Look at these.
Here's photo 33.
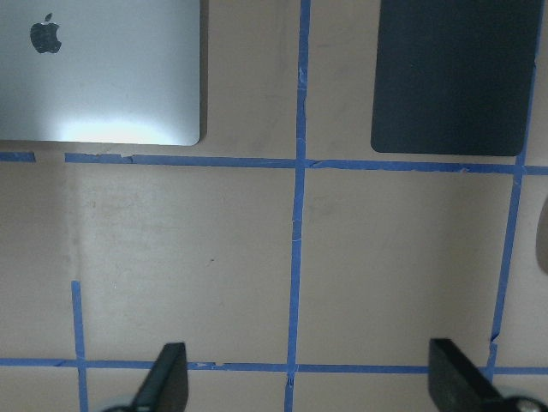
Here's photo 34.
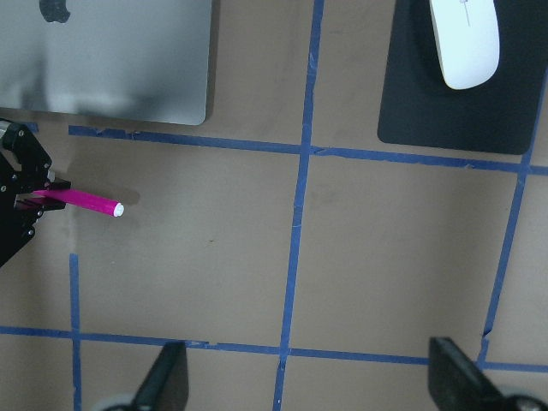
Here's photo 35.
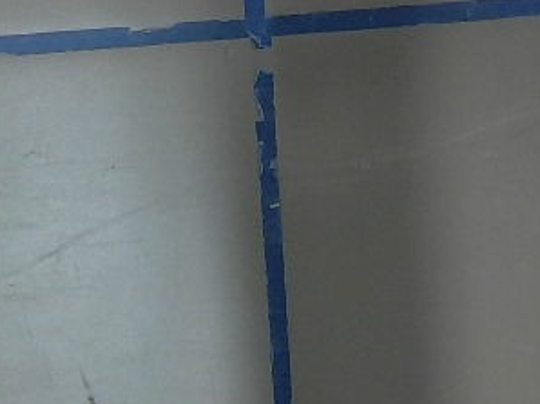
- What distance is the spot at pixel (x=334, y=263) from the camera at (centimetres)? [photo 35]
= 44.7
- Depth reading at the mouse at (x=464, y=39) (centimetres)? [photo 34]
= 37.8
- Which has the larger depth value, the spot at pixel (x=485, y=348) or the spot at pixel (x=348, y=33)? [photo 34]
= spot at pixel (x=485, y=348)
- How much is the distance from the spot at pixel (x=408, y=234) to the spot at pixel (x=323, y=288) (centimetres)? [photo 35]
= 5.3
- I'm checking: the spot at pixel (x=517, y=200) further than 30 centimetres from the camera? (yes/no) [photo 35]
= Yes.
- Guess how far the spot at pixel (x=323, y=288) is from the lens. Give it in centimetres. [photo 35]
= 45.0
